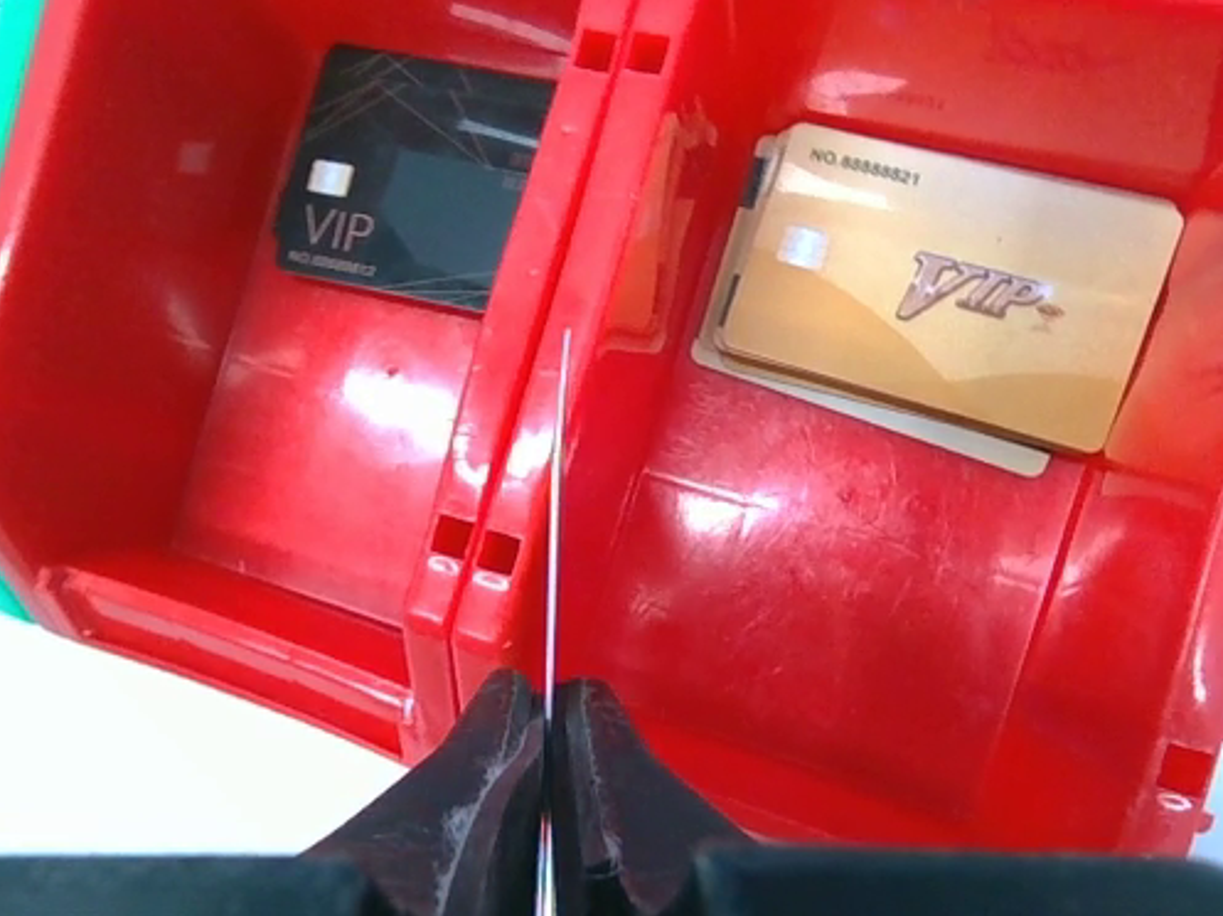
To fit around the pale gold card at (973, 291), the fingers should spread 5 cm.
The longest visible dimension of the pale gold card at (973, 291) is 8 cm.
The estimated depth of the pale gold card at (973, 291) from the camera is 21 cm.
